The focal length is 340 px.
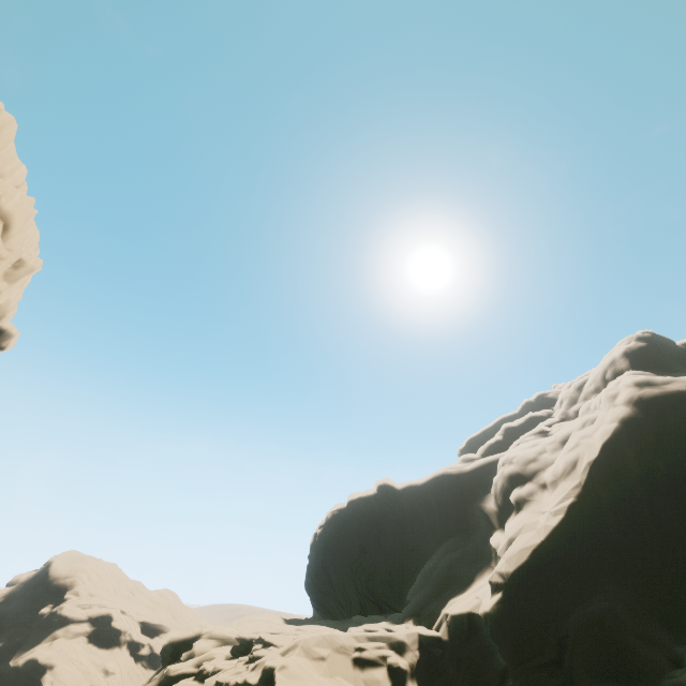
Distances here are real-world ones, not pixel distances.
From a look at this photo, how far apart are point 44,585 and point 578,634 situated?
94347 millimetres

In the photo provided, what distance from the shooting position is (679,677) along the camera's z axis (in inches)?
453

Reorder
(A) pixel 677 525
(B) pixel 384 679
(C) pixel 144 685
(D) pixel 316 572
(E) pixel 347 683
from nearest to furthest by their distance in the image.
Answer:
(E) pixel 347 683 → (B) pixel 384 679 → (A) pixel 677 525 → (C) pixel 144 685 → (D) pixel 316 572

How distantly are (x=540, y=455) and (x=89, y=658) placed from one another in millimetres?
75595

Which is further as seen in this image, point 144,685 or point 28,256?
point 144,685

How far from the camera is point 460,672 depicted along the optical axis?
663 inches

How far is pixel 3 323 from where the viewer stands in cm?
3250

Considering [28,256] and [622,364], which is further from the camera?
[622,364]

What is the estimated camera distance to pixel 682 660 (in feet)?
41.6

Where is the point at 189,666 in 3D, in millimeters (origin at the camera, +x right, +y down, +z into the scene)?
(-9256, 19447, 20641)

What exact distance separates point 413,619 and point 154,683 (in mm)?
16784

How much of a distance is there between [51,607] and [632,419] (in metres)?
95.2

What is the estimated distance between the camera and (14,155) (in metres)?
25.0

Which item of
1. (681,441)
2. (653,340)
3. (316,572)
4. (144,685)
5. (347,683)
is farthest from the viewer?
(316,572)

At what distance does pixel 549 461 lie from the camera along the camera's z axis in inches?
997

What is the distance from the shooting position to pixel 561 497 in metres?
19.8

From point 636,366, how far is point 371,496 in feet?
93.5

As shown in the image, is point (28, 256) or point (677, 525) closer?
point (677, 525)

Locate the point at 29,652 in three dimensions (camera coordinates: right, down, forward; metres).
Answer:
(-50.30, 49.61, 55.03)

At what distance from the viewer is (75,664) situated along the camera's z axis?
175 ft

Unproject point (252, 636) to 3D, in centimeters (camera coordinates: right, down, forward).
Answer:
(-540, 1748, 2045)

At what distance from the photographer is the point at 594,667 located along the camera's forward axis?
12.9 m

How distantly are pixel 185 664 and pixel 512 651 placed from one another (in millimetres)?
18972
